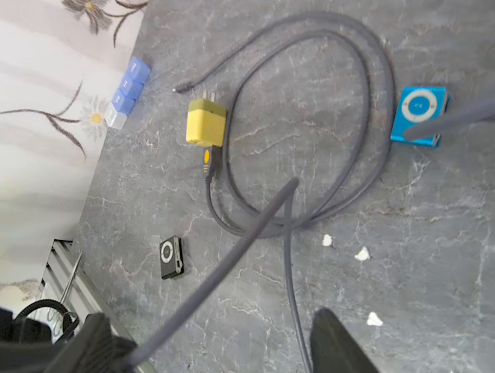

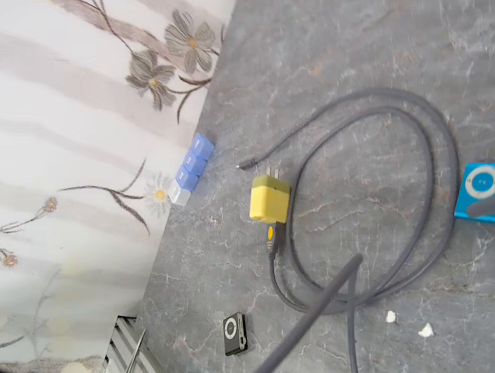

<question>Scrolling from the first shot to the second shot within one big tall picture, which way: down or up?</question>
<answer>Up</answer>
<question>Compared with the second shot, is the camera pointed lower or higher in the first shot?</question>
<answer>Lower</answer>
